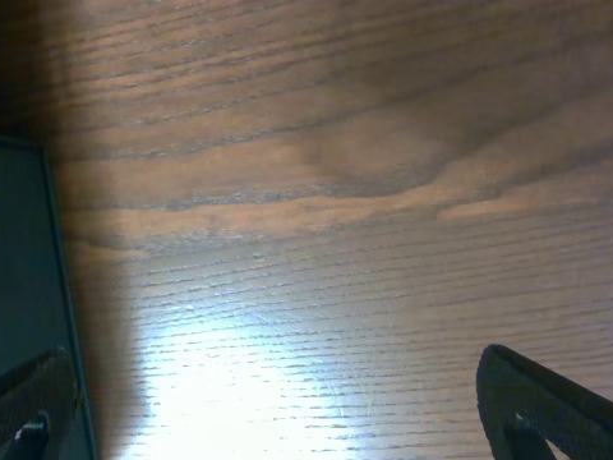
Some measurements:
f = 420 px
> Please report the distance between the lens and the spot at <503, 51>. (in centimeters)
About 17.8 cm.
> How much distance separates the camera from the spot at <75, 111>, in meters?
About 0.199 m.
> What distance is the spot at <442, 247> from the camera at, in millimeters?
About 187 mm.
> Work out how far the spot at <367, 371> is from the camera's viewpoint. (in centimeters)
About 19.5 cm.
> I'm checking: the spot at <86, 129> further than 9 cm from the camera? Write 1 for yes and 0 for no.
1
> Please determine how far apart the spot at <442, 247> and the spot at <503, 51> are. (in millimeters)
About 85 mm.
